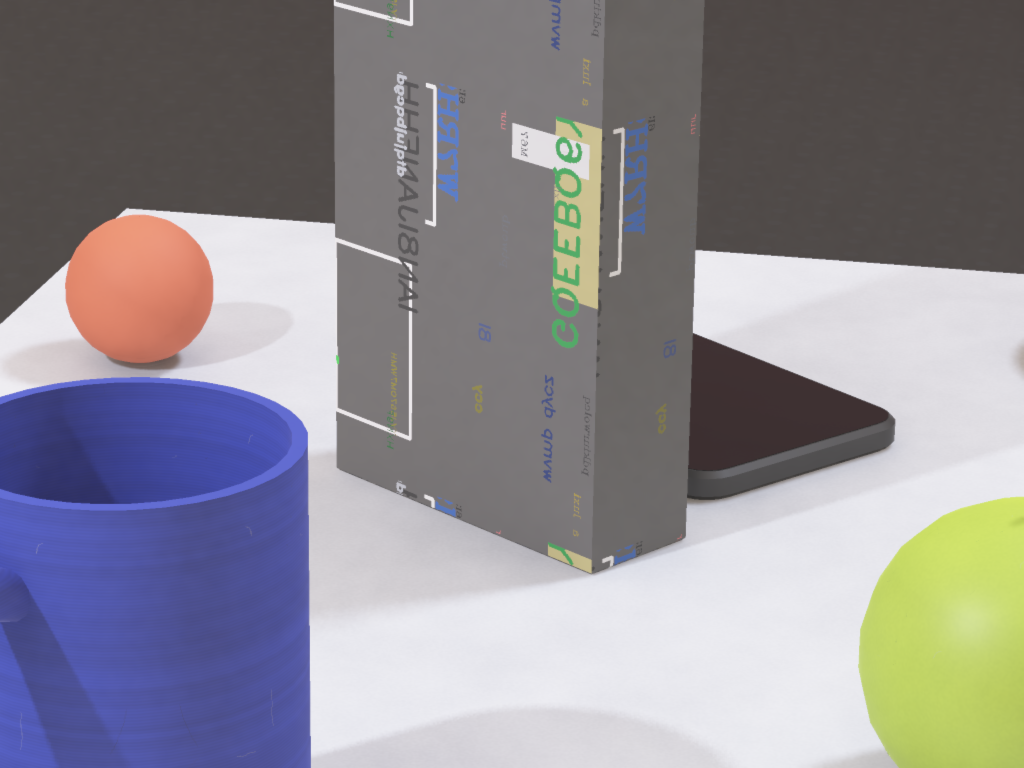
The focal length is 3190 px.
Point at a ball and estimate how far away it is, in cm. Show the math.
Position in the image: (139, 288)
Opposite edges: (65, 288), (213, 288)
Apparent size = 213 - 65 = 148 px
True size ≈ 4.2 cm
Depth = focal length * true size / apparent size = 3190 * 4.2 / 148 = 90.5 cm
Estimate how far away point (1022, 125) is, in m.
3.56
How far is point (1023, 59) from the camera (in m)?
3.84
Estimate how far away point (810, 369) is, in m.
0.93
